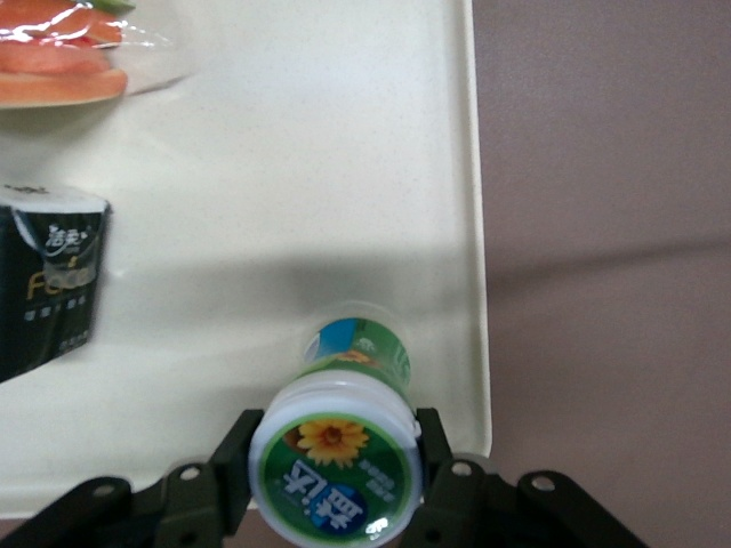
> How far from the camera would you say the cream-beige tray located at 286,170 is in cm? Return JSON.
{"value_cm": 19.6}
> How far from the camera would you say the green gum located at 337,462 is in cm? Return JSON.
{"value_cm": 13.1}
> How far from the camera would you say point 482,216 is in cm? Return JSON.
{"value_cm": 19.5}
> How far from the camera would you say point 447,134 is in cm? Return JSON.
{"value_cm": 18.8}
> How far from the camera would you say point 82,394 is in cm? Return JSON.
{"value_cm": 22.5}
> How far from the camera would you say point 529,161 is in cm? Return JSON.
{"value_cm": 19.1}
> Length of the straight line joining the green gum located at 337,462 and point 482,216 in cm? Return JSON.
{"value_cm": 12.0}
